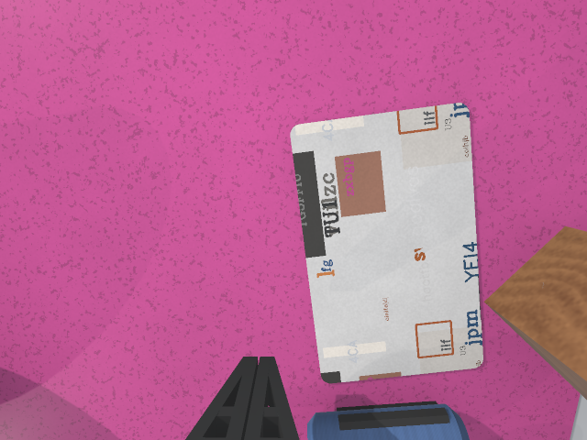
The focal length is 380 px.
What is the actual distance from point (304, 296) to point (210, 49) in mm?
82

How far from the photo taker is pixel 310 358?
0.417 feet

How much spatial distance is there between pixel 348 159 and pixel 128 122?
0.069 meters

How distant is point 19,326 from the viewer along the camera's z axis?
0.128 meters

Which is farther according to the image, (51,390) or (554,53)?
(51,390)

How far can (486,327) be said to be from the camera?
12.4 centimetres

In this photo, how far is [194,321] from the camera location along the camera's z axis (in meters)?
0.126

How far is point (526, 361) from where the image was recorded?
12.6cm

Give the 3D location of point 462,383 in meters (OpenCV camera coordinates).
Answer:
(0.057, 0.055, 0.127)

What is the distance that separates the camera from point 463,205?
0.117 m

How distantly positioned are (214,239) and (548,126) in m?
0.108

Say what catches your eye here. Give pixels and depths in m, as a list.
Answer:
- card [391, 242]: 0.120 m

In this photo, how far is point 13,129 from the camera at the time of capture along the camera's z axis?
118 millimetres

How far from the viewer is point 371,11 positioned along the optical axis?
110 mm

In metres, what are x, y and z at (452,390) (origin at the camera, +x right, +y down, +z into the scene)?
(0.054, 0.058, 0.128)

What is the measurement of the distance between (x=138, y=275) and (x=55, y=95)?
6.1cm
